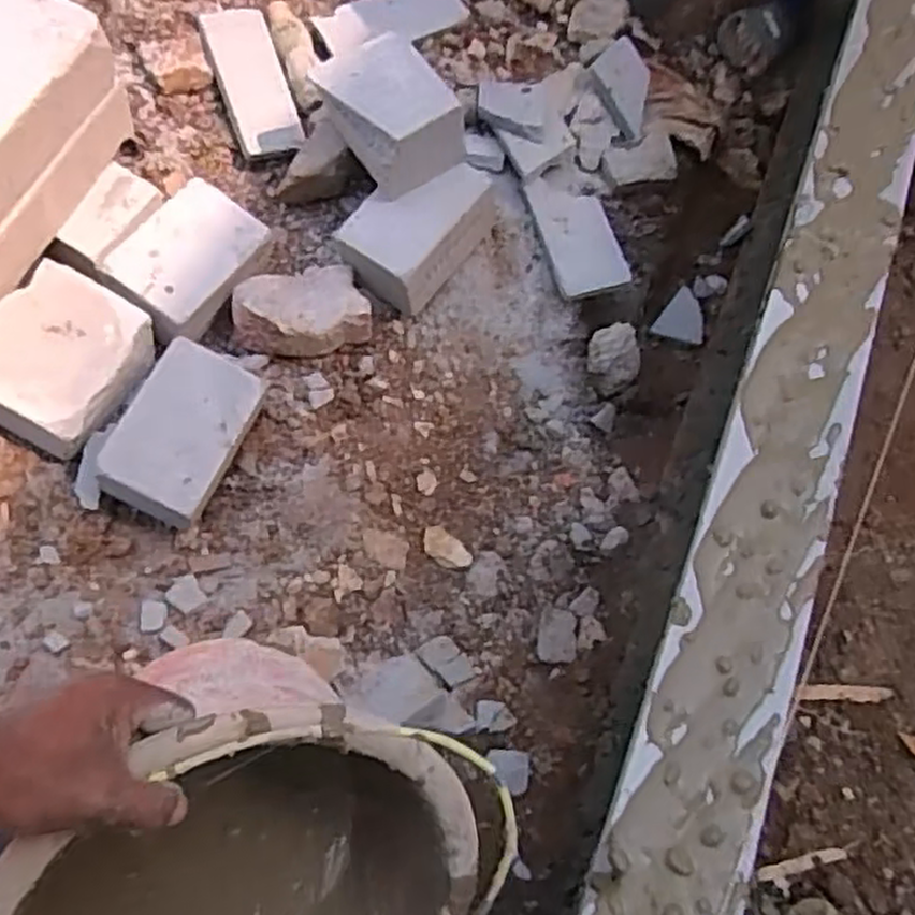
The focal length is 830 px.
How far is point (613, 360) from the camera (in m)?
1.190
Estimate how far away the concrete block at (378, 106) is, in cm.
115.2
